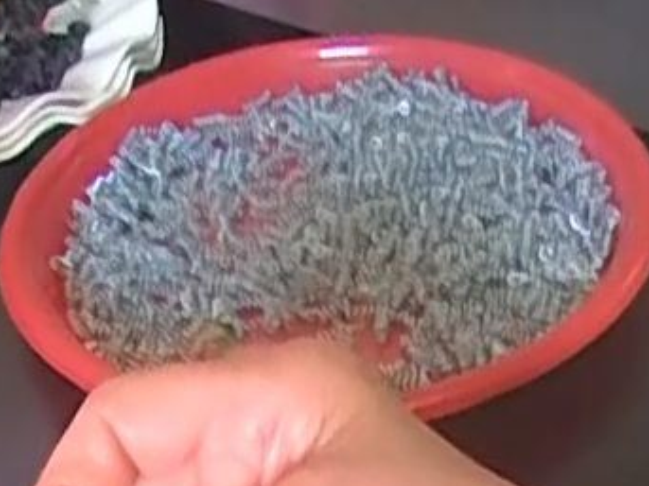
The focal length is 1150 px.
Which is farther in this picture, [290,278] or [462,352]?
[290,278]

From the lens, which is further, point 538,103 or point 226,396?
point 538,103

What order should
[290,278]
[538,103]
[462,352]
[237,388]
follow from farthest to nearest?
[538,103], [290,278], [462,352], [237,388]

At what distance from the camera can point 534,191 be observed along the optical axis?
1.432ft

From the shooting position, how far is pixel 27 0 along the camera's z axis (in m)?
0.572

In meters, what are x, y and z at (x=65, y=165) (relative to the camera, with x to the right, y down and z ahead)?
(-0.106, -0.032, 0.470)

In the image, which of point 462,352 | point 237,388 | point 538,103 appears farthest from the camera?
point 538,103

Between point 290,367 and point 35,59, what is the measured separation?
328 mm

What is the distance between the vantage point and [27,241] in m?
0.423

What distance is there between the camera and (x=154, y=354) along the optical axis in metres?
0.397

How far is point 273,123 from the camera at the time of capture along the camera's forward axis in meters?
0.509

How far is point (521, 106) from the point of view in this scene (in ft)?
1.561

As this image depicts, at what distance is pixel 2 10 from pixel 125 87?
10.5 centimetres

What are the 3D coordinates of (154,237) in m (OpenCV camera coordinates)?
(-0.066, -0.002, 0.445)

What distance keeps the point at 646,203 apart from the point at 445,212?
0.074 meters

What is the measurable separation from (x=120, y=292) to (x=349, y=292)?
0.083m

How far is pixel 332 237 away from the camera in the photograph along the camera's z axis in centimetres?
43.0

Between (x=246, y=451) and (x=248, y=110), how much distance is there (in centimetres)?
28.6

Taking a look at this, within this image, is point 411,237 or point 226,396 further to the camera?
point 411,237

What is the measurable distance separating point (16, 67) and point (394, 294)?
23.1 centimetres

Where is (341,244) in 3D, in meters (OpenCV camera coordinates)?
(0.006, 0.001, 0.427)

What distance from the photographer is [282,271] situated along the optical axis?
420mm

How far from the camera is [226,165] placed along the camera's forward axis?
48.5cm
